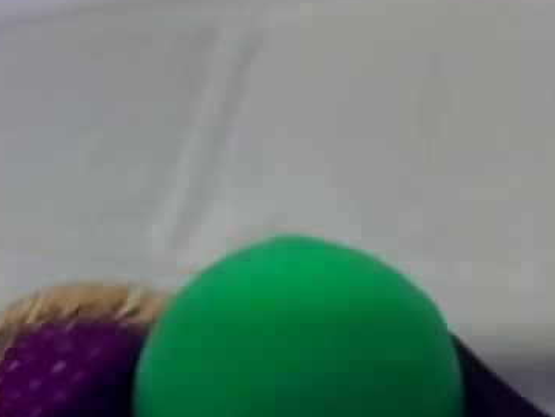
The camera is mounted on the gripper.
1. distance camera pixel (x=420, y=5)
0.404 m, roughly.
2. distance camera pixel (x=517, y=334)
0.292 m, roughly.
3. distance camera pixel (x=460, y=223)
0.327 m, roughly.
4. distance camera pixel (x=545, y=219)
0.314 m, roughly.
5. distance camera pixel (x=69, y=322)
0.312 m, roughly.
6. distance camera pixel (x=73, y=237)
0.393 m, roughly.
